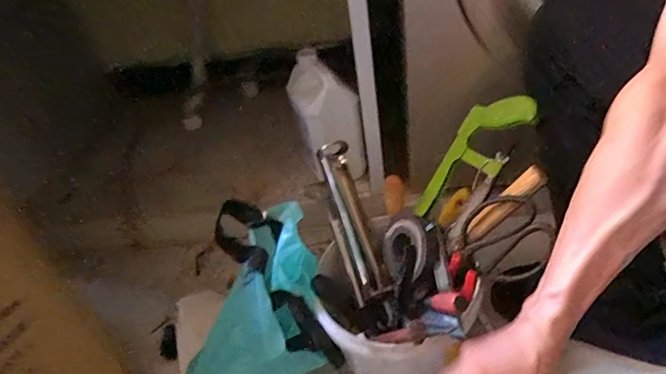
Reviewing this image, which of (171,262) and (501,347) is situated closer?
(501,347)

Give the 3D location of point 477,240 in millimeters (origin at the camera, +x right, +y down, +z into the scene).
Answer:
(192, 71, 554)

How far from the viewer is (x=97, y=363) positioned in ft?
2.177

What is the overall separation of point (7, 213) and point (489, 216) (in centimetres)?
73.3

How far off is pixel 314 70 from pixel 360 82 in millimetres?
91

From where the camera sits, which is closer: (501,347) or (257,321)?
(501,347)

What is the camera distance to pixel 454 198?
0.602m

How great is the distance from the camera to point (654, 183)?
0.341 meters

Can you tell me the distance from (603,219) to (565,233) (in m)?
0.044

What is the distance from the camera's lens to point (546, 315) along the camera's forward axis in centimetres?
38.9

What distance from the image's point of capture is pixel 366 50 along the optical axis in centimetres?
75.0

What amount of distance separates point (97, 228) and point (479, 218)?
67.7cm

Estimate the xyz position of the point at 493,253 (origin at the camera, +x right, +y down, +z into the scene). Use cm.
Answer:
(20.9, 8.6, 53.8)

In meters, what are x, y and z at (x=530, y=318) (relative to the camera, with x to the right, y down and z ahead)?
(0.196, 0.131, 0.405)

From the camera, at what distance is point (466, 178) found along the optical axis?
2.001 feet

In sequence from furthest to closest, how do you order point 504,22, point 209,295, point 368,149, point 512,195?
point 368,149
point 209,295
point 504,22
point 512,195

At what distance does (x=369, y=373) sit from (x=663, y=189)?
463 mm

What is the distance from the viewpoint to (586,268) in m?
0.373

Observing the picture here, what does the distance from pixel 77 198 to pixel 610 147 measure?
81.3 cm

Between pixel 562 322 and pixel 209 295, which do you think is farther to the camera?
pixel 209 295

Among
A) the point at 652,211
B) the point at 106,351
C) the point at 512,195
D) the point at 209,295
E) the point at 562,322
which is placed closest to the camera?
the point at 652,211

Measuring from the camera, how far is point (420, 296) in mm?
584

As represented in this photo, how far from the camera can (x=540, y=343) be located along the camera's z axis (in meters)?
0.387
